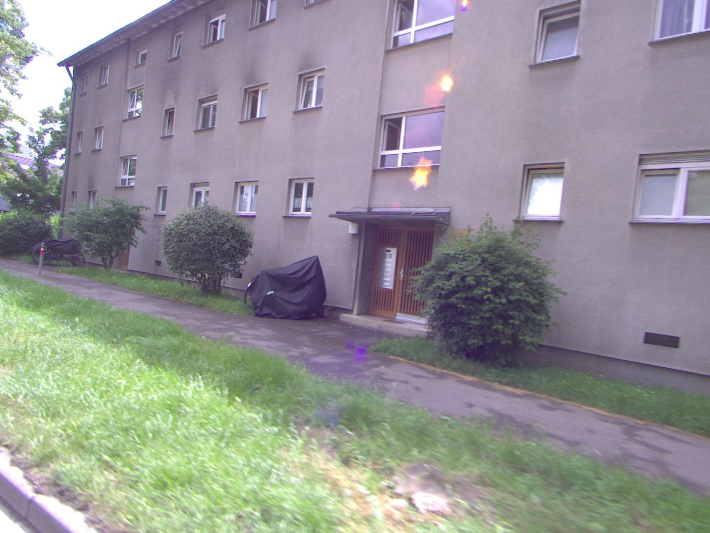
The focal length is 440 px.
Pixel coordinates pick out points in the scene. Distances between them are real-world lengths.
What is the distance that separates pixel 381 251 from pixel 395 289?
38.8 inches

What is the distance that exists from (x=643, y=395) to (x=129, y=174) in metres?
19.3

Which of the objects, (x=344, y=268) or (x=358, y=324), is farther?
(x=344, y=268)

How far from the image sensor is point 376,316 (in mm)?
10522

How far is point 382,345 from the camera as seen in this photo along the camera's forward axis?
7.51 metres

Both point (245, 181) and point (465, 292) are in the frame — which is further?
point (245, 181)

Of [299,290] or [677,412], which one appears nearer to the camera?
[677,412]

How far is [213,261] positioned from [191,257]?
1.69 feet

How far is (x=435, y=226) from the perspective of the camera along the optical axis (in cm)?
914

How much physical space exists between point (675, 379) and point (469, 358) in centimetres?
305

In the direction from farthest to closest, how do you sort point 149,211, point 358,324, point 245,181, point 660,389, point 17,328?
point 149,211 → point 245,181 → point 358,324 → point 660,389 → point 17,328

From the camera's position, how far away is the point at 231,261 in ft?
35.6

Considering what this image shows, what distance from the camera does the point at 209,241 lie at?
1052 cm

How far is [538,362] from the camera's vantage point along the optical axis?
7614 mm

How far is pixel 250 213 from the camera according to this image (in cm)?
1334

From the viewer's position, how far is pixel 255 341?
6.94 meters

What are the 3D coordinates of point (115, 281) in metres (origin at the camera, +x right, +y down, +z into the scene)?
(-7.03, 0.42, 13.17)

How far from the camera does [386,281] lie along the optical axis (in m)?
10.4

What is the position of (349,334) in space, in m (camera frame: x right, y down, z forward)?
(-0.11, 1.28, 8.58)

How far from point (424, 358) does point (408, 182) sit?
443 cm

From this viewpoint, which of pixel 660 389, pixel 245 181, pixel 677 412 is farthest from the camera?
pixel 245 181

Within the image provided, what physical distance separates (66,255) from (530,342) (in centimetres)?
1936

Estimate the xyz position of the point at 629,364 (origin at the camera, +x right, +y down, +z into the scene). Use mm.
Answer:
(4381, 1508, 6773)
